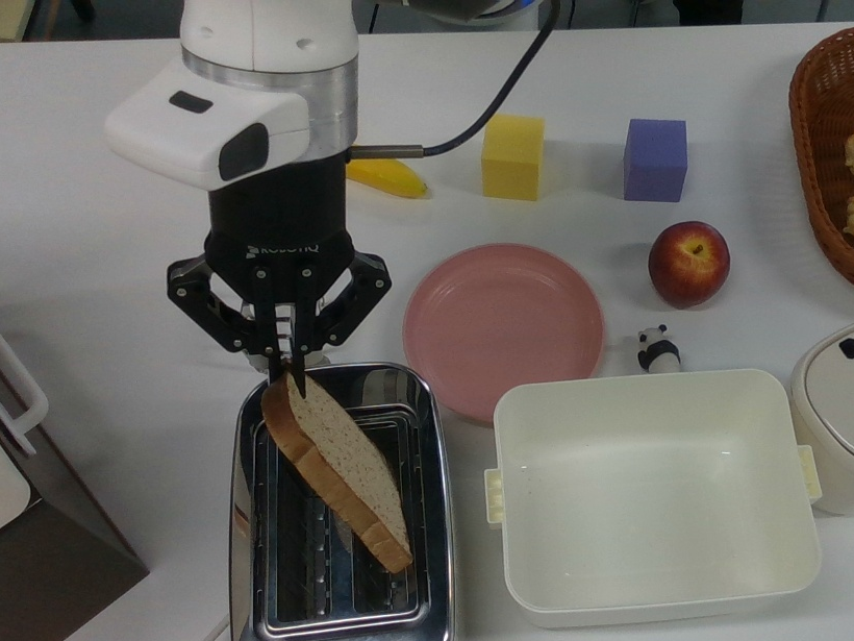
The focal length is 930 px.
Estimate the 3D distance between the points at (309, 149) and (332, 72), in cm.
4.0
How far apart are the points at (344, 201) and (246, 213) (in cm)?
5.7
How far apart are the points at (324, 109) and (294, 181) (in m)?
0.043
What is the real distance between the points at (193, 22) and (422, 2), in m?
0.136
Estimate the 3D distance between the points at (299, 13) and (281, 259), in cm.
15.2
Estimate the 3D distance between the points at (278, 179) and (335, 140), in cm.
3.6
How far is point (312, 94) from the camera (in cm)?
45.8
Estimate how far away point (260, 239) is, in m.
0.503
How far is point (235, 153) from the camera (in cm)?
43.7
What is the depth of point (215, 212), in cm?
50.9
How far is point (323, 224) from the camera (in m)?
0.514
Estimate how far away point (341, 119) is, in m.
0.481
